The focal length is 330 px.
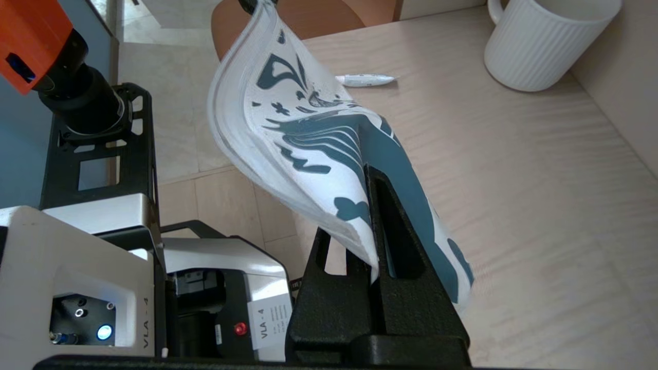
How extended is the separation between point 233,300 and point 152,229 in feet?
1.170

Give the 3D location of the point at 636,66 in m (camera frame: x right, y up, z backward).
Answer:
(0.309, 0.118, -0.335)

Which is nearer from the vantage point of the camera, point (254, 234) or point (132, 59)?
point (254, 234)

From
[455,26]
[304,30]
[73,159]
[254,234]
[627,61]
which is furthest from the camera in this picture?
[254,234]

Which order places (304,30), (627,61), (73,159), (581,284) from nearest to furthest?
(581,284) → (627,61) → (73,159) → (304,30)

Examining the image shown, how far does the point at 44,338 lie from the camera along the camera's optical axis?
0.242 metres

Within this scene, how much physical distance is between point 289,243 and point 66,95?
0.749 meters

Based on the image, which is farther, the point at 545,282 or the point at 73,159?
the point at 73,159

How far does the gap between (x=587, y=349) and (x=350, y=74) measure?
33.5 cm

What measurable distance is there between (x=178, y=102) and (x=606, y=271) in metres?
1.478

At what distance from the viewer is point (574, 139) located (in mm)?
345

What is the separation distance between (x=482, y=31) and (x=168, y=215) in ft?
3.635

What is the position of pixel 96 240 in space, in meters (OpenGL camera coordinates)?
(-0.243, -0.059, -0.337)

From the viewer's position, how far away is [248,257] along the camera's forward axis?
0.809 meters

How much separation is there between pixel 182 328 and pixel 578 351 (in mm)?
772

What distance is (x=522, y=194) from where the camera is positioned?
1.044ft

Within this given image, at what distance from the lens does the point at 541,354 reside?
0.825ft

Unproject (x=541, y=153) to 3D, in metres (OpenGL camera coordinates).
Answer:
(0.214, 0.030, -0.338)

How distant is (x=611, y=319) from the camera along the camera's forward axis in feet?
0.854

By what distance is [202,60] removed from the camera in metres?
1.496

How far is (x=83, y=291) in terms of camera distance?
0.340m

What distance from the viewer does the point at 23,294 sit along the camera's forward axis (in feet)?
0.760

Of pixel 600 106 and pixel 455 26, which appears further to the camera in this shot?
pixel 455 26
